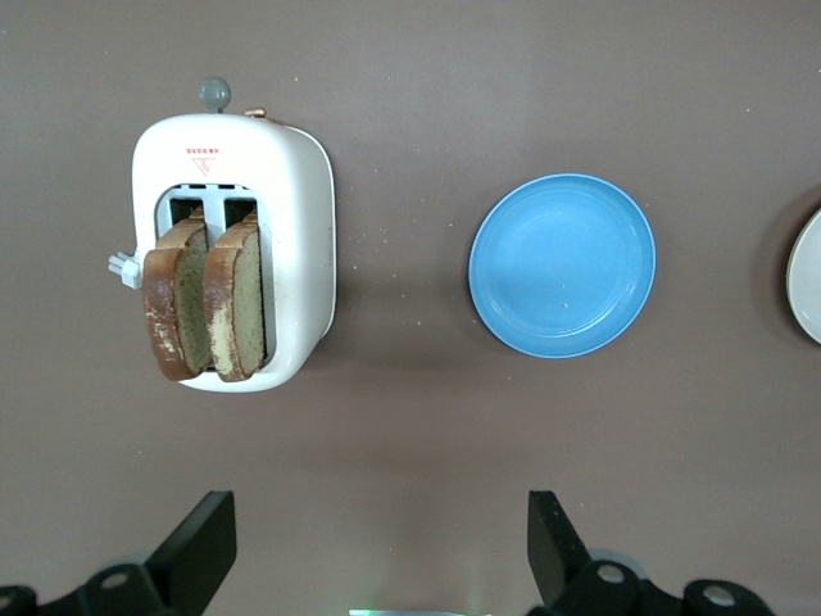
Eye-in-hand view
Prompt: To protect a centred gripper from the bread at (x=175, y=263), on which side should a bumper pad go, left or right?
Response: Left

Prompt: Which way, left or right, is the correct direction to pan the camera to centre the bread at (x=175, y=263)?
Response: Left

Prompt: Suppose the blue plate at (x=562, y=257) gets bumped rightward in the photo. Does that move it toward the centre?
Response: No

